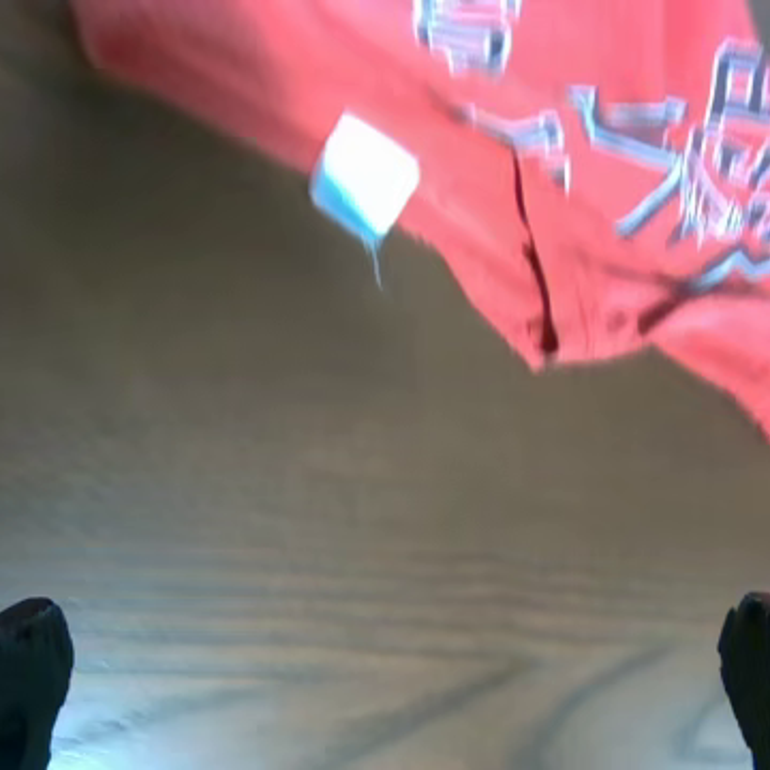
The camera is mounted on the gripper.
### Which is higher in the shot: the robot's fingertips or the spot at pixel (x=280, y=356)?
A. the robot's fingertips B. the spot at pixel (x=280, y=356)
B.

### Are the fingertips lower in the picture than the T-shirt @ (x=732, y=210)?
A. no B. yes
B.

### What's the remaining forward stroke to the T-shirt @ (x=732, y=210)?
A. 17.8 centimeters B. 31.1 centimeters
B.

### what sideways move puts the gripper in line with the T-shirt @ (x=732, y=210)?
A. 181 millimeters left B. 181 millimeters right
B.

